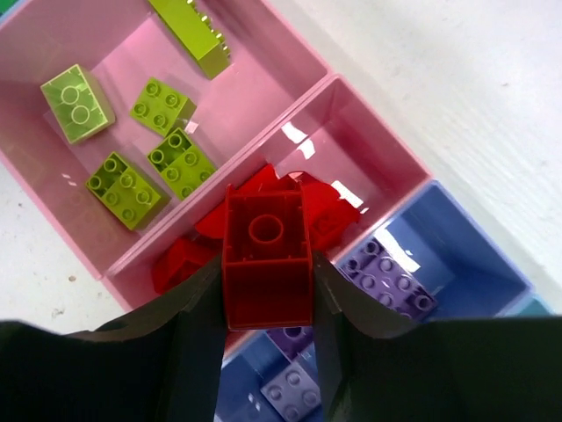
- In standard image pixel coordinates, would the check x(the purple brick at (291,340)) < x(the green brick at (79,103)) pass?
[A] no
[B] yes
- [A]
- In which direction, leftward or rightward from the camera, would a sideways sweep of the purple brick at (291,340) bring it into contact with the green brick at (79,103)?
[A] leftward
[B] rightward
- [A]
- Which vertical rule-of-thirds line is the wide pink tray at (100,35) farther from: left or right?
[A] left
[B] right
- [B]
